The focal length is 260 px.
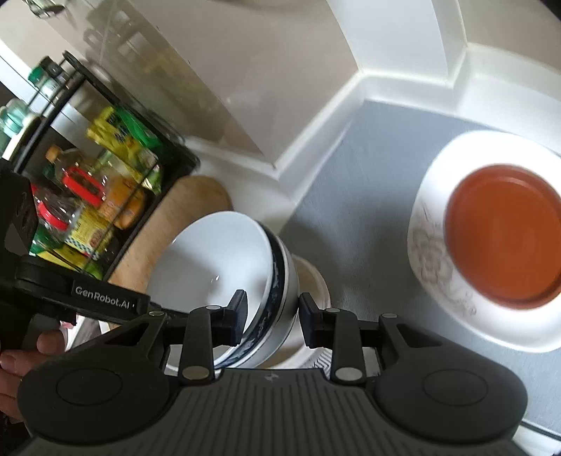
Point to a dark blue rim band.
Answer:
[277, 280]

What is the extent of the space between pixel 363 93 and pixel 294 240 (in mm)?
246

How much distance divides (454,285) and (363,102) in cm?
28.9

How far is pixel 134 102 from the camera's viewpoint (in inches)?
17.45

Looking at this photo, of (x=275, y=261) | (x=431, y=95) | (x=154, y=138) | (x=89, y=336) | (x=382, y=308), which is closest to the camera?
(x=275, y=261)

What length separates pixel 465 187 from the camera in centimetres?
20.6

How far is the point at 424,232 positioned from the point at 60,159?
583mm

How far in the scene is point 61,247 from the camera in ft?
1.37

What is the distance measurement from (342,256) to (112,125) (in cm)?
47.6

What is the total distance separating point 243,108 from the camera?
252 millimetres

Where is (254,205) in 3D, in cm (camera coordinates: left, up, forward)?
(2.8, 4.2, 37.9)

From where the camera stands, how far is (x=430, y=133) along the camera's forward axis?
0.877 feet

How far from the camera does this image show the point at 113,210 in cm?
45.4

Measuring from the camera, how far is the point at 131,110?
40.6 cm

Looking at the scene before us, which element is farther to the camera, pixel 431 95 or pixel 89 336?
pixel 89 336

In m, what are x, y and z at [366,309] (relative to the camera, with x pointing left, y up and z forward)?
(-0.087, -0.070, 0.227)

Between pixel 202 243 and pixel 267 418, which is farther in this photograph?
pixel 202 243

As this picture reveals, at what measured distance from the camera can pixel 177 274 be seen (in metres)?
0.19
